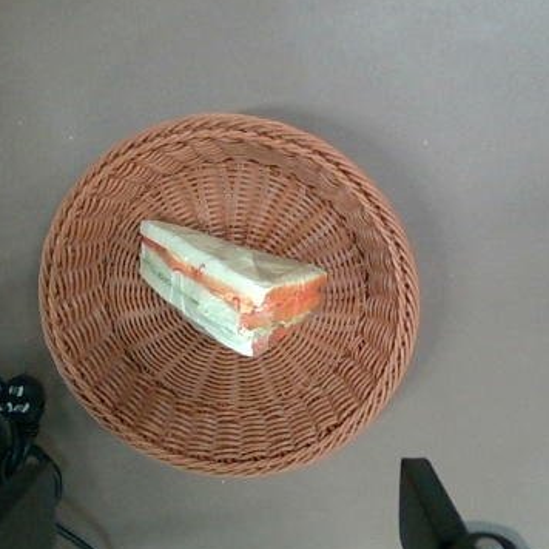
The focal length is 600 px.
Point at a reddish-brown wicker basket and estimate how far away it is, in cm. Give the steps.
Location: (255, 182)
Edges: (97, 163), (361, 427)
Span in pixels = √((361 - 97)² + (427 - 163)²) = 373 px
True span ≈ 28.3 cm
Depth = focal length × true span / span in pixels = 600 × 28.3 / 373 = 45.5 cm
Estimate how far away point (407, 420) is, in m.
0.53
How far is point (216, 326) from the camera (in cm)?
44.2
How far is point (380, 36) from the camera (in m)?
0.46
